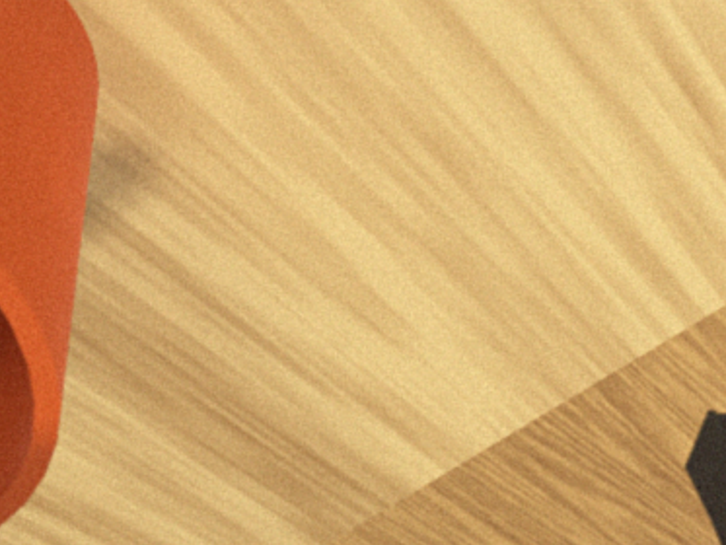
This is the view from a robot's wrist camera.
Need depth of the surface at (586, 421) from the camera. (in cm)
approximately 23.9 cm
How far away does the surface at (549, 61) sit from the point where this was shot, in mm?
approximately 174 mm
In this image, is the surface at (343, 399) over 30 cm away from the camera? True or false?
false
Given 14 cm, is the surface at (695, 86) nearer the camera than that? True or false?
false
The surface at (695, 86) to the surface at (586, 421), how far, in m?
approximately 0.101 m
